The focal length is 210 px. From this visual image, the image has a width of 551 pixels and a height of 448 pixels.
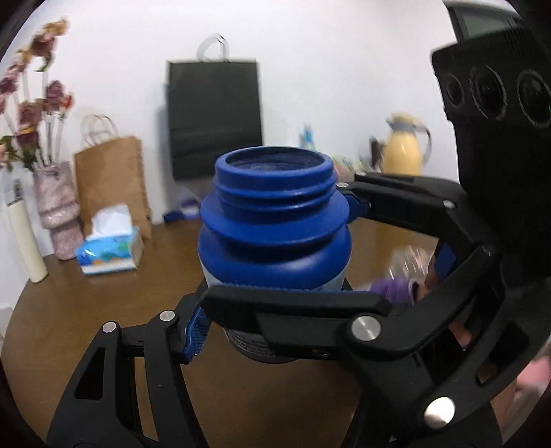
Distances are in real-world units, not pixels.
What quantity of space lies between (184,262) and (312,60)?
0.906 m

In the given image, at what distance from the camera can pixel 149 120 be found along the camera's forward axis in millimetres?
470

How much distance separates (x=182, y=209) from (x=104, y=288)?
1.141ft

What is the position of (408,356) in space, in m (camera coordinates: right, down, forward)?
(0.029, 0.030, 0.032)

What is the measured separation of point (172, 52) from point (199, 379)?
74.2 centimetres

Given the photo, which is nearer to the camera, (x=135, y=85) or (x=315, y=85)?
(x=135, y=85)

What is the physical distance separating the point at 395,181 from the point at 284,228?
90 mm

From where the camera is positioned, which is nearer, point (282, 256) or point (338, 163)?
point (282, 256)

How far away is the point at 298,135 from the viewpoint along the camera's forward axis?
0.793 meters

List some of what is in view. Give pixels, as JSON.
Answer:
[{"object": "brown wooden table", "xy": [86, 286]}]

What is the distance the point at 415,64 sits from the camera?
36.00 inches

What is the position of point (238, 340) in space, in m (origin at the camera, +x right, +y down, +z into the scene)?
(-0.016, 0.053, 0.082)

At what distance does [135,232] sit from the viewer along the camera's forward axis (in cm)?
36.7

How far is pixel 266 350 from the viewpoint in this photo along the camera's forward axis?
8.0 centimetres

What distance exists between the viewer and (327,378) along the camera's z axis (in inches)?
6.23

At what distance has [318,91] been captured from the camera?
786 millimetres

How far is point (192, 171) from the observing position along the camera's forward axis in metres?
0.484

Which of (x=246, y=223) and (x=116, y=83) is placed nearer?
(x=246, y=223)
